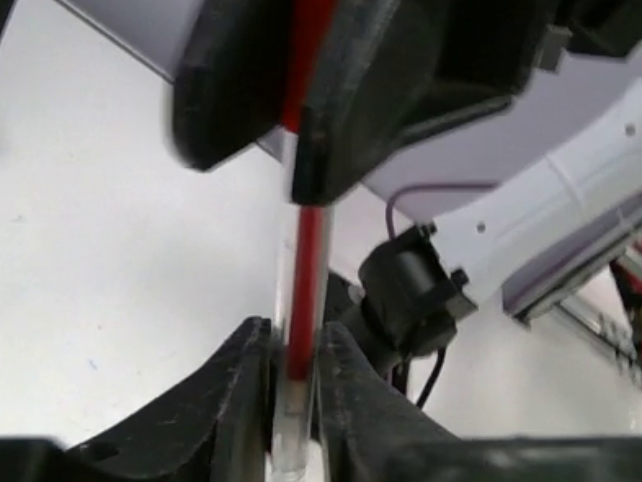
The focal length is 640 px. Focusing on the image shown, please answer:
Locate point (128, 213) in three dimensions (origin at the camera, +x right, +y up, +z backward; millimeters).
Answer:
(-158, 22, -525)

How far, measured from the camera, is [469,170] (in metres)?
0.775

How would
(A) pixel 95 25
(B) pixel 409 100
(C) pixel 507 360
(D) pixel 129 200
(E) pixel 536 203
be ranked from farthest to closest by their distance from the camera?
(C) pixel 507 360 > (A) pixel 95 25 > (D) pixel 129 200 > (E) pixel 536 203 > (B) pixel 409 100

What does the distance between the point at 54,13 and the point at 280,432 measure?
0.634m

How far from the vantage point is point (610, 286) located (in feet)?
3.751

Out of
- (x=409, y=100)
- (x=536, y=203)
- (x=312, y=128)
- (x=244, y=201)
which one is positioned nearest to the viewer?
(x=312, y=128)

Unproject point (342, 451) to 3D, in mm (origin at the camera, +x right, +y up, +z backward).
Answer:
(2, -25, -74)

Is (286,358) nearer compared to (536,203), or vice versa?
(286,358)

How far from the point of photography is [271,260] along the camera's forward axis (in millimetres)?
598

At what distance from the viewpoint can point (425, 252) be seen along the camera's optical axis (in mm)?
484

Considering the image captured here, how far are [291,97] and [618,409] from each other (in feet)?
2.913

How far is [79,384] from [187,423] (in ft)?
1.140

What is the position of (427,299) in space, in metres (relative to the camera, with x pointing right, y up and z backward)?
(0.078, -0.043, -0.467)

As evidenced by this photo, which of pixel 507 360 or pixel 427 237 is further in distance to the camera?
pixel 507 360

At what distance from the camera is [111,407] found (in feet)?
1.320

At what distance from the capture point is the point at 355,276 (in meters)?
0.666

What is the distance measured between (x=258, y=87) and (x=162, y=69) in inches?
27.59

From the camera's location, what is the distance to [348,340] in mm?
128

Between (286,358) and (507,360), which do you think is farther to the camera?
(507,360)

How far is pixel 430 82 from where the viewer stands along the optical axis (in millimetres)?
122

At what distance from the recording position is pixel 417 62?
4.33 inches

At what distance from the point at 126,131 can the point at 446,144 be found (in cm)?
37.1

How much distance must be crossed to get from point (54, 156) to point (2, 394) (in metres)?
0.219
